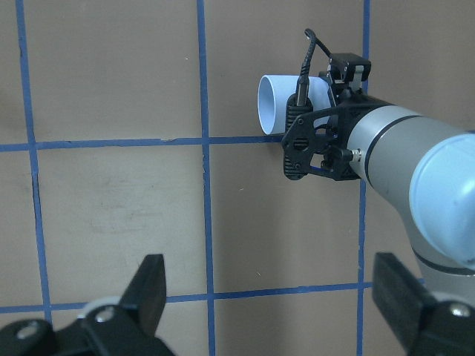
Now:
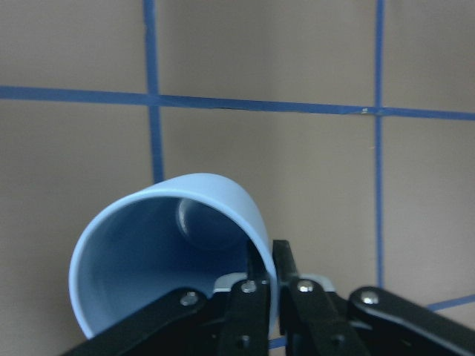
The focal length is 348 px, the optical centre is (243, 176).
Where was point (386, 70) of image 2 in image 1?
out of view
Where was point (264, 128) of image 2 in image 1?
out of view
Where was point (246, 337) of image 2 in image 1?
on the gripper
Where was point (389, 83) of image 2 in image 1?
out of view
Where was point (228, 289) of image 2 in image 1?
on the gripper
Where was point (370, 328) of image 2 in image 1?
on the gripper
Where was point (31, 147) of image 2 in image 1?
out of view
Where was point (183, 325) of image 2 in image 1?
on the gripper
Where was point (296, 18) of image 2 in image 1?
out of view
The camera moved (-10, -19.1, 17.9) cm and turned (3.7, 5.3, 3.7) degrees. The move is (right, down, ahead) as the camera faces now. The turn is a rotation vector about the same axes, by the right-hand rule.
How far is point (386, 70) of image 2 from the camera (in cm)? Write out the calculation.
Match in image 1: out of view, so can't triangulate
Estimated depth ~ 33.5 cm
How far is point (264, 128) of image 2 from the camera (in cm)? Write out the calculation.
Match in image 1: out of view, so can't triangulate
Estimated depth ~ 31.5 cm
